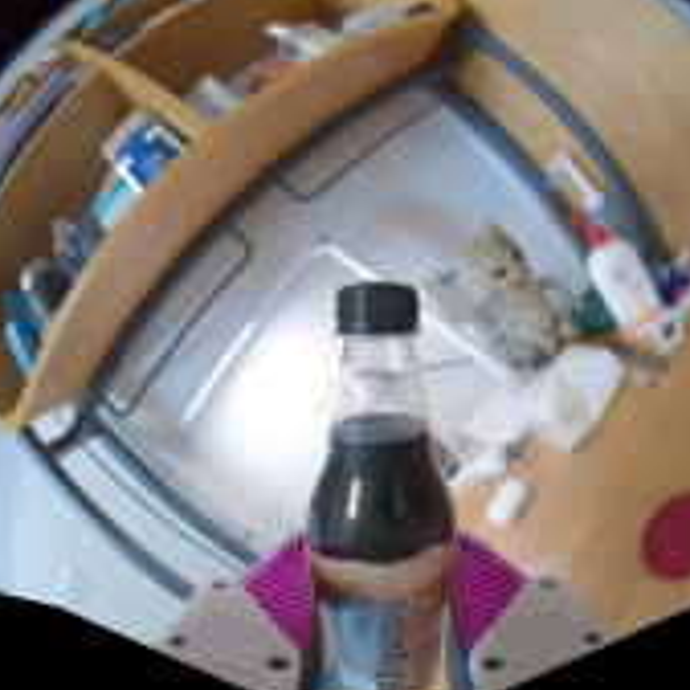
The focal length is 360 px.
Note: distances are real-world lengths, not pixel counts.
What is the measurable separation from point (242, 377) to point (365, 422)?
19.30 inches

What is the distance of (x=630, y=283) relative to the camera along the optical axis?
34.7 cm

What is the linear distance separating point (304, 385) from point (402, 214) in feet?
1.07

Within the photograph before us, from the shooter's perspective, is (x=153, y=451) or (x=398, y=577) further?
(x=153, y=451)

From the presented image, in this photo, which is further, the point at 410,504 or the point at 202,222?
the point at 202,222

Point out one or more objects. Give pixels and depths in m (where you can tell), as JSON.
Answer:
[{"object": "round dark red disc", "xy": [683, 536]}, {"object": "pale grey table", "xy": [308, 279], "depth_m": 0.556}, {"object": "clear plastic bottle", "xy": [373, 504]}, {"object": "wooden shelf", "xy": [165, 157], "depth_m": 0.305}]

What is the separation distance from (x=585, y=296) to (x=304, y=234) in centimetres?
48.4

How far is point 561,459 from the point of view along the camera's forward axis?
0.37 m

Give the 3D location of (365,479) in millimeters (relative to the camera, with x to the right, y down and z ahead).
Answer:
(5, 37, 93)

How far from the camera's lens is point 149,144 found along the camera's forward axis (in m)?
0.30

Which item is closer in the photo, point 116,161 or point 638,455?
point 638,455

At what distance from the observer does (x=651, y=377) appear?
31.5 cm

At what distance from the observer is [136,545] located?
0.35 metres

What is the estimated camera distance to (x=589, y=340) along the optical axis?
1.569 ft

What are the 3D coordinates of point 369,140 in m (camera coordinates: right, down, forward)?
(0.034, -0.356, 0.544)

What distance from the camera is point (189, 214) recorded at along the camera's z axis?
355mm

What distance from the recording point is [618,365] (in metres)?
0.35

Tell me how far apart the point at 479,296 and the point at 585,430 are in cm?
26.6
